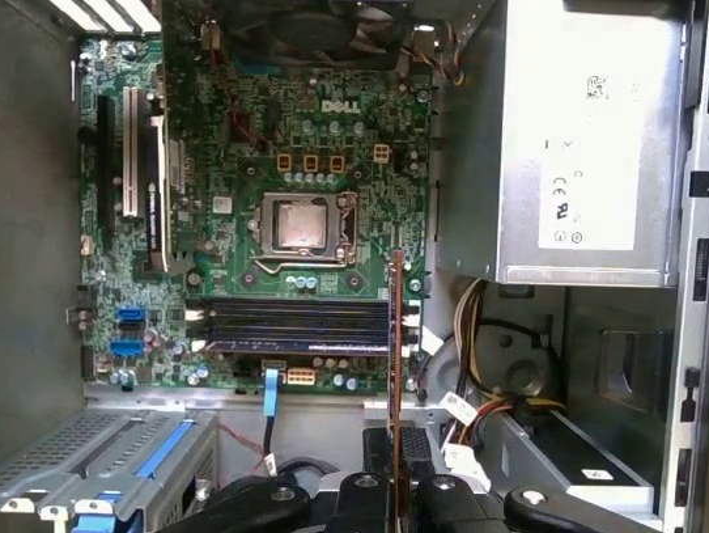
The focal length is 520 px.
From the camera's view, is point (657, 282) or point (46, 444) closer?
point (657, 282)

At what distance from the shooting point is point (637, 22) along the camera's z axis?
0.736 ft

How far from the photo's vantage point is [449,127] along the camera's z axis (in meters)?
0.35

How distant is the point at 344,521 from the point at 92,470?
235mm

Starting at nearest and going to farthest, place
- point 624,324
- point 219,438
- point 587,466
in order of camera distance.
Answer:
point 587,466
point 624,324
point 219,438

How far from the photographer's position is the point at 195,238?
0.34m

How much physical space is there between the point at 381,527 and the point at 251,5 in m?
0.23

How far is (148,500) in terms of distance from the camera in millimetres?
250

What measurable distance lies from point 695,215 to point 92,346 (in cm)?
37.4

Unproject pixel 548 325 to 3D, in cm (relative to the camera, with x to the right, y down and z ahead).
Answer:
(14.5, 4.4, 38.5)

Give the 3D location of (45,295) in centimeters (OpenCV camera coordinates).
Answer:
(-19.8, 1.8, 32.6)

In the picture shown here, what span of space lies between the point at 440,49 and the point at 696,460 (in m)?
0.26

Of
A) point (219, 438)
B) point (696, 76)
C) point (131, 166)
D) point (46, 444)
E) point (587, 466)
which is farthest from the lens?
point (219, 438)

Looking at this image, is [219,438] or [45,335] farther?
[219,438]

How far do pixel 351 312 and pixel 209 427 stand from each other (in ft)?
0.43

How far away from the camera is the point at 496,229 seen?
229 mm

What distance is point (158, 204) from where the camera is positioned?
29.6 cm

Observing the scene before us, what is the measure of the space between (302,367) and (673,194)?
0.24 m

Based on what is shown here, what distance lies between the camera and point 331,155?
36.6cm

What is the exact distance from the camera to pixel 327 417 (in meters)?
0.39

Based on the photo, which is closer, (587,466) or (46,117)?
(587,466)

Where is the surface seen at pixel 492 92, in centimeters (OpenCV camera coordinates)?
(6.4, -8.1, 24.4)

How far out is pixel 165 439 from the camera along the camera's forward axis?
0.32 m
